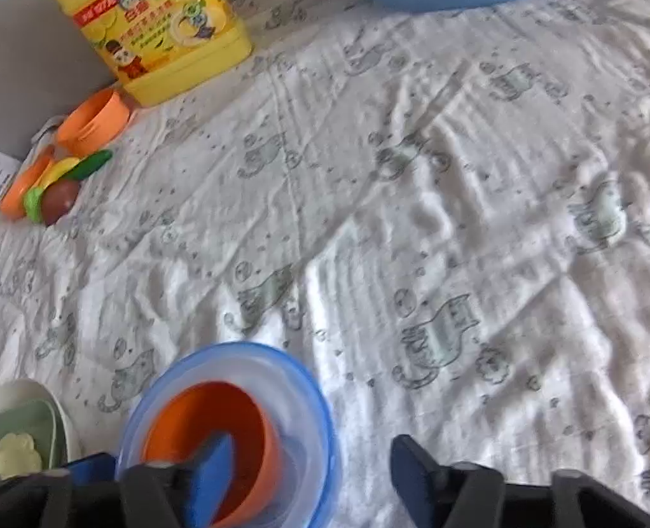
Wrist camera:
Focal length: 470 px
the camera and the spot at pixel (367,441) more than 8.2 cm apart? yep
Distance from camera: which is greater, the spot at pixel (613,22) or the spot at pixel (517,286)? the spot at pixel (613,22)
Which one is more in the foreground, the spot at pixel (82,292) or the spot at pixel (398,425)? the spot at pixel (398,425)
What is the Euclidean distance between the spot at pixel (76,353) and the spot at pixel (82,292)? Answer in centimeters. about 5.1 cm
